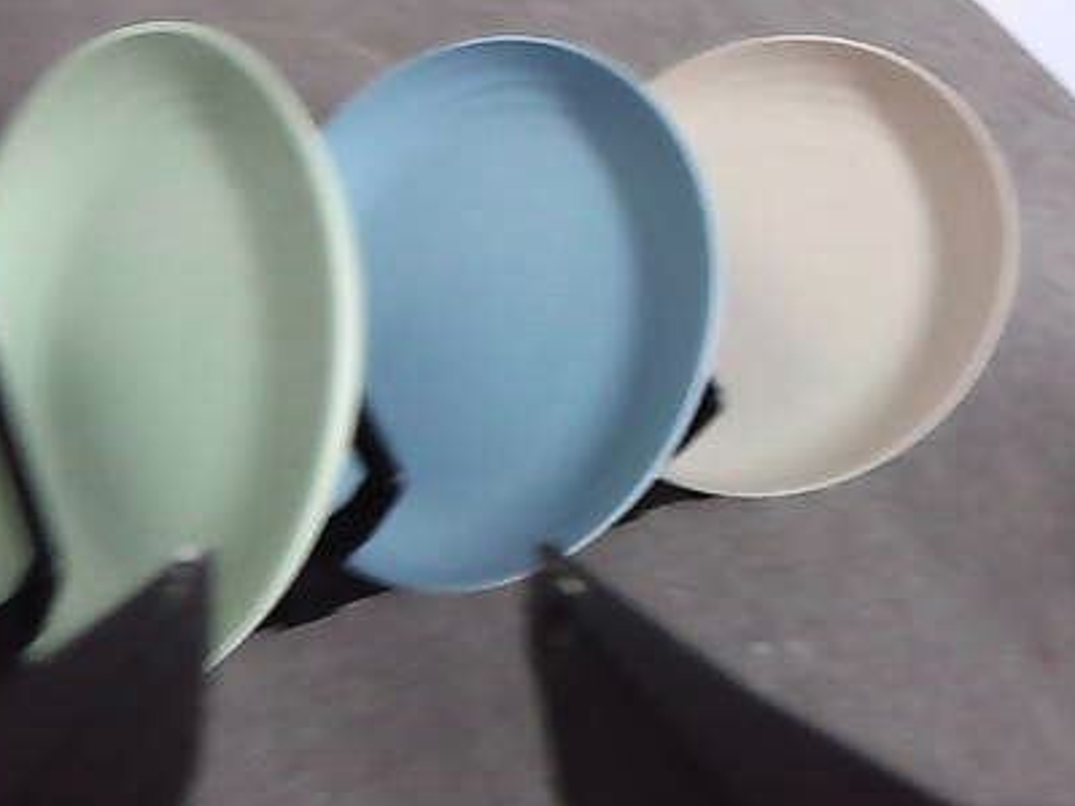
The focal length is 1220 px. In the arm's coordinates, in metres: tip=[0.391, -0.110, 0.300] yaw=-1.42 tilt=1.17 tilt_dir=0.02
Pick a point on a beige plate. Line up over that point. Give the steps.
Beige plate: pixel (866, 206)
Going straight down, the gripper lands: below the picture
Gap right in the picture ≈ 0.263 m
Gap up in the picture ≈ 0.335 m
Picture right, in the arm's axes = (cos(yaw), sin(yaw)) = (cos(-1.42), sin(-1.42)) = (0.150, -0.989)
Picture up, in the arm's axes = (-sin(yaw), cos(yaw)) = (0.989, 0.150)
Move = gap right × picture right + gap up × picture up = 0.263 × (0.150, -0.989) + 0.335 × (0.989, 0.150) = (0.371, -0.210) m
New position = tip + move = (0.391, -0.110) + (0.371, -0.210) = (0.762, -0.320) m
Distance to move = √(0.371² + (-0.210)²) = 0.426 m
Already lined up (within 0.02 m)? 0.426 ≥ 0.02, so no
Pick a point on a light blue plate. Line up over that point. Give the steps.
Light blue plate: pixel (524, 190)
Going straight down, the gripper lands: below the picture
Gap right in the picture ≈ 0.102 m
Gap up in the picture ≈ 0.287 m
Picture right, in the arm's axes = (cos(yaw), sin(yaw)) = (cos(-1.42), sin(-1.42)) = (0.150, -0.989)
Picture up, in the arm's axes = (-sin(yaw), cos(yaw)) = (0.989, 0.150)
Move = gap right × picture right + gap up × picture up = 0.102 × (0.150, -0.989) + 0.287 × (0.989, 0.150) = (0.299, -0.058) m
New position = tip + move = (0.391, -0.110) + (0.299, -0.058) = (0.690, -0.168) m
Distance to move = √(0.299² + (-0.058)²) = 0.305 m
Already lined up (within 0.02 m)? 0.305 ≥ 0.02, so no
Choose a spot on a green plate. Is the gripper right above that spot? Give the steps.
Green plate: pixel (152, 260)
Going straight down, the gripper lands: below the picture
Gap right in the picture ≈ -0.025 m
Gap up in the picture ≈ 0.230 m
Picture right, in the arm's axes = (cos(yaw), sin(yaw)) = (cos(-1.42), sin(-1.42)) = (0.150, -0.989)
Picture up, in the arm's axes = (-sin(yaw), cos(yaw)) = (0.989, 0.150)
Move = gap right × picture right + gap up × picture up = -0.025 × (0.150, -0.989) + 0.230 × (0.989, 0.150) = (0.224, 0.059) m
New position = tip + move = (0.391, -0.110) + (0.224, 0.059) = (0.615, -0.051) m
Distance to move = √(0.224² + 0.059²) = 0.232 m
Lined up (within 0.02 m)? 0.232 ≥ 0.02, so no
